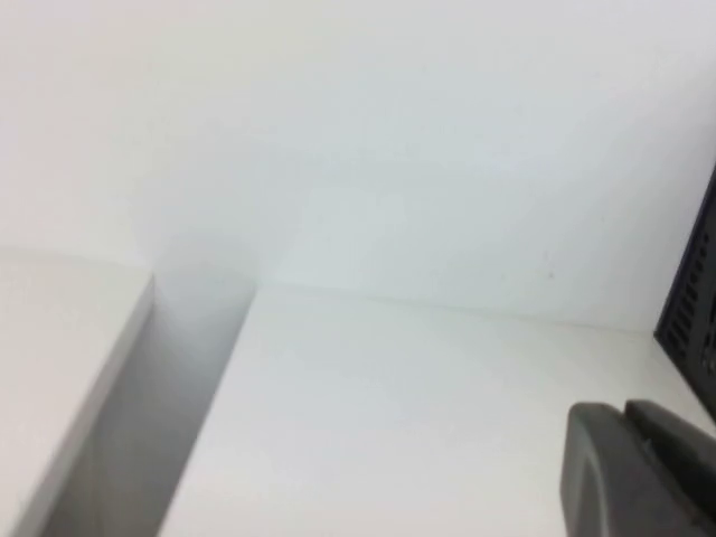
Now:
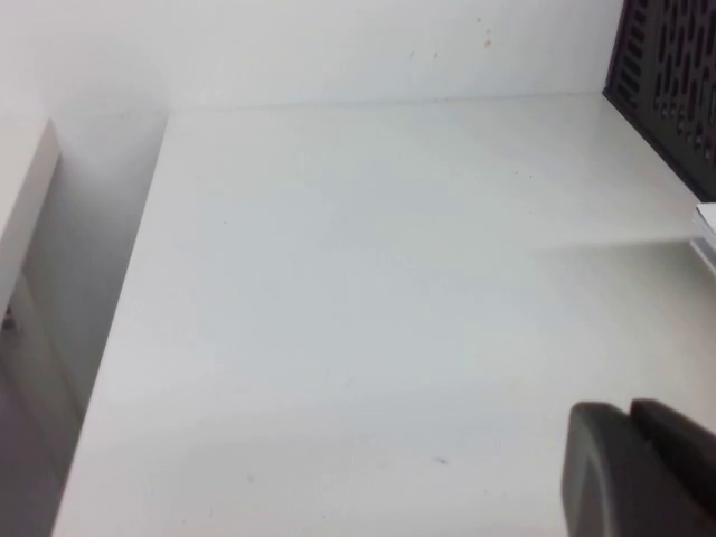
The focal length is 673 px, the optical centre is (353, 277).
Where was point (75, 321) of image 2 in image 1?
[122, 454]
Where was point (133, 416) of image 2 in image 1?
out of view
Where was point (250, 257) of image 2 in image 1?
[311, 444]
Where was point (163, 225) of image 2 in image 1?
[238, 397]
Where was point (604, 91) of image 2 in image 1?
[655, 334]
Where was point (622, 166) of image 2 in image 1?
hidden
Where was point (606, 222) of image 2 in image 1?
hidden
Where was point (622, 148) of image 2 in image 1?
[667, 395]
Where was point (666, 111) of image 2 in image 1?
[712, 367]
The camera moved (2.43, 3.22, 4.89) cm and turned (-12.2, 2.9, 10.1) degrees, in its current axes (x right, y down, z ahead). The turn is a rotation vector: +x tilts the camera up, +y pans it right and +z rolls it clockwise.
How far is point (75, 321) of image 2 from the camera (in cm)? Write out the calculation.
Match in image 1: (122, 454)
Lens distortion: small
Corrected for the turn = (122, 454) rotated by (12.2, -2.9, -10.1) degrees = (115, 349)
Parallax in x = 115 - 75 = 40 px
Pixels from centre = 115 - 353 = -238 px
Depth = (focal length * move right - pixels from centre * move ahead) / parallax = (673 * 2.43 - (-238) * 4.89) / 40 = (1635.39 - (-1163.82)) / 40 = 2799.21 / 40 = 70.0 cm
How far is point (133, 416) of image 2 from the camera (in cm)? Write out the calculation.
Match in image 1: out of view, so can't triangulate
Depth ≈ 31.9 cm
